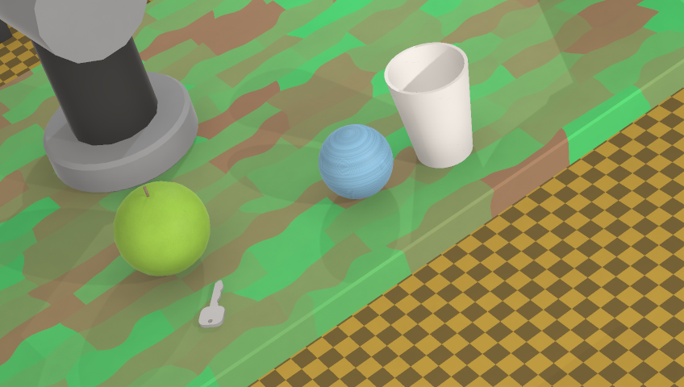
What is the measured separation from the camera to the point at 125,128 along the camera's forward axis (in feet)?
4.225

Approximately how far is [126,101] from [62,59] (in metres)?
0.073

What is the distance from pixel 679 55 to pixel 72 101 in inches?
21.41

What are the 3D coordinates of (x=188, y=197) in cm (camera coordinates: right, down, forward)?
(-12.7, 0.3, 116.6)

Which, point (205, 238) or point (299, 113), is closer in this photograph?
point (205, 238)

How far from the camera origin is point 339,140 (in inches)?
46.34

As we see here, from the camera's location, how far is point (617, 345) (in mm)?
2208

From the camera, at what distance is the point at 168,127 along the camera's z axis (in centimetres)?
129.3

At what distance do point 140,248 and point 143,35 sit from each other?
401 mm

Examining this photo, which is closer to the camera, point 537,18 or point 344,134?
point 344,134

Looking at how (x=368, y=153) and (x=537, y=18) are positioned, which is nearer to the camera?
(x=368, y=153)

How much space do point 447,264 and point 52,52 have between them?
1.331 meters

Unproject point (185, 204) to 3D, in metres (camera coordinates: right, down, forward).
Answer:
(-0.129, 0.009, 1.158)

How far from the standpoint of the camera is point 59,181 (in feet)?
4.359

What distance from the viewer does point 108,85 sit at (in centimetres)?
125.6

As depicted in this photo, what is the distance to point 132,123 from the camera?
1290 mm

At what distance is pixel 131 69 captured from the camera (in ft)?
4.169
